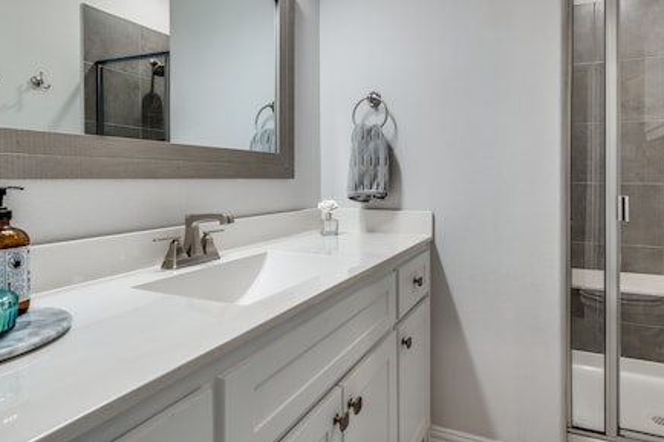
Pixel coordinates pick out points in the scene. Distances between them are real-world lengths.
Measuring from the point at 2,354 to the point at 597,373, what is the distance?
1.75 meters

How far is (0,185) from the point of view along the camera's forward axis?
85 centimetres

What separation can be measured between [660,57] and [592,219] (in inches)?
30.5

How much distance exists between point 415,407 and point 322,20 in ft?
5.26

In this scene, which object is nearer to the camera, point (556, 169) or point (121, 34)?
point (121, 34)

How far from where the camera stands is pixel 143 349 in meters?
0.60

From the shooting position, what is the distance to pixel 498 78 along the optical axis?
135 cm

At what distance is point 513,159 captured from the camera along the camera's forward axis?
4.46 ft

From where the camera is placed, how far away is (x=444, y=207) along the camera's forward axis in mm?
1516

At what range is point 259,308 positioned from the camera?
728 mm

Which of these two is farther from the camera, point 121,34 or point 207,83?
point 207,83

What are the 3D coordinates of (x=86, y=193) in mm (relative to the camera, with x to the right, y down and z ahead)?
(-544, -71, 973)

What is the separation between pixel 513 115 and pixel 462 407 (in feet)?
3.75

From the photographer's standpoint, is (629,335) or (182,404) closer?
(182,404)

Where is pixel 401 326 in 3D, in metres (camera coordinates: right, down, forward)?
(0.23, 0.32, 1.25)

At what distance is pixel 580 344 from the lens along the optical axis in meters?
1.49

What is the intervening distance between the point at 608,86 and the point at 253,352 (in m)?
1.56

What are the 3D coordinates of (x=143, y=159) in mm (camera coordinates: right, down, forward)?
(-470, -164, 1065)

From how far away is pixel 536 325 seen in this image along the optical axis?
139 centimetres

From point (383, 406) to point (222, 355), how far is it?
68 centimetres

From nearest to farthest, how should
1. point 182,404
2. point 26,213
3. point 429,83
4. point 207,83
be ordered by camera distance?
1. point 182,404
2. point 26,213
3. point 207,83
4. point 429,83

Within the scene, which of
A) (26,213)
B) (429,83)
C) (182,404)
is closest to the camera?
(182,404)

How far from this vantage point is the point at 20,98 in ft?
2.82
